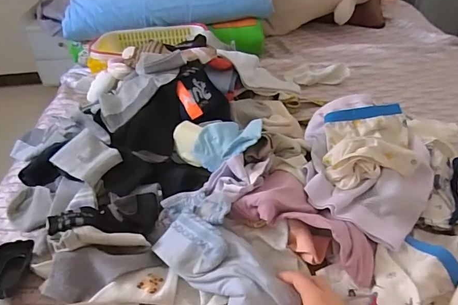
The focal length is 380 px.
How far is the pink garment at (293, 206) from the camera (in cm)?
52.2
